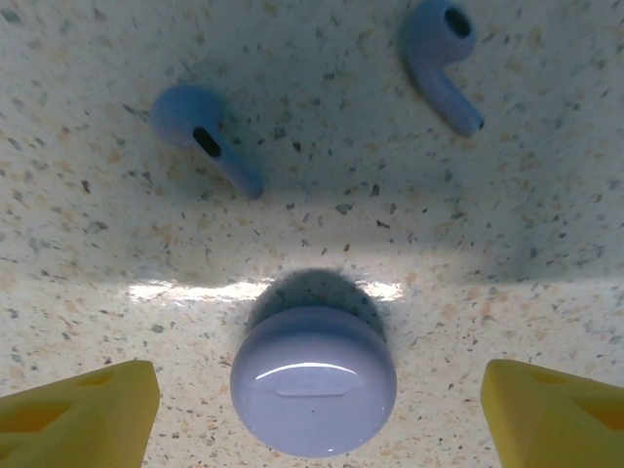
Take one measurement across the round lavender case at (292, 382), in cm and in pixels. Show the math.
Physical size ≈ 4.7 cm
Edges: (231, 382), (396, 382)
Size in pixels = 396 - 231 = 165 px
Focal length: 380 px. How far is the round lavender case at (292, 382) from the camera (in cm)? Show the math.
Depth = focal length · physical size / size in pixels = 380 · 4.7 / 165 = 10.8 cm
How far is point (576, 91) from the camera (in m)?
0.094
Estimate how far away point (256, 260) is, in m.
0.112
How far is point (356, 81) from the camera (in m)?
0.094
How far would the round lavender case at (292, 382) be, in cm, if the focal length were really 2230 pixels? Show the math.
Depth = focal length · physical size / size in pixels = 2230 · 4.7 / 165 = 63.5 cm
